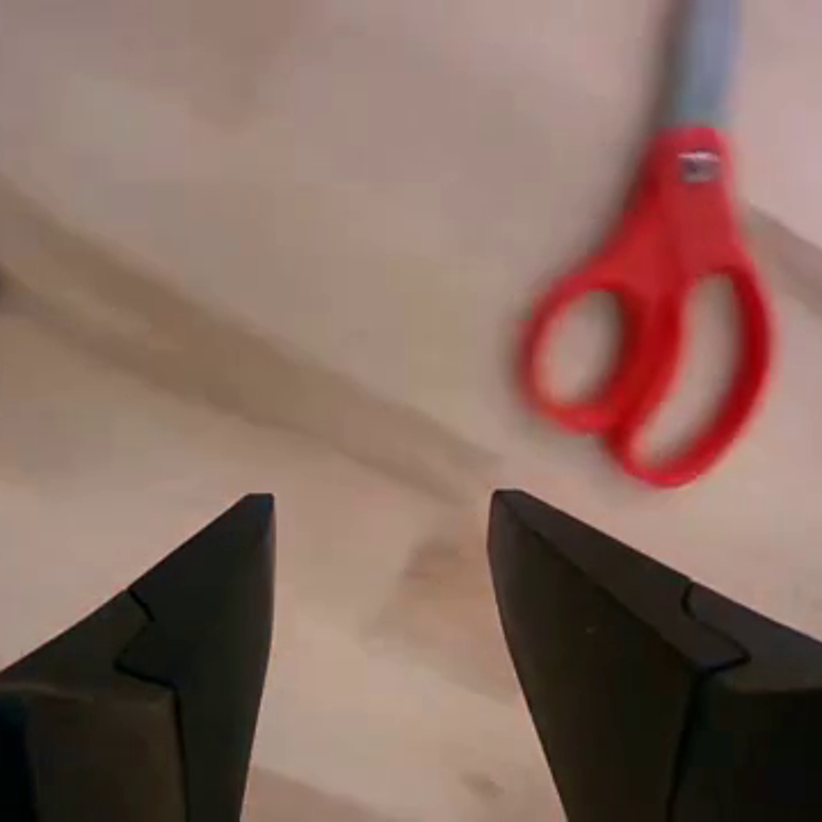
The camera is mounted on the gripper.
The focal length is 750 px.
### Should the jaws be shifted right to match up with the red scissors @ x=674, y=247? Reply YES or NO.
YES.

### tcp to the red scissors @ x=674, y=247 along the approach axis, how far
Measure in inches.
2.5

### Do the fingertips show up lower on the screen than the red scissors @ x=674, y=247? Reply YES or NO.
YES.

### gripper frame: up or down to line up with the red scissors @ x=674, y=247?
up

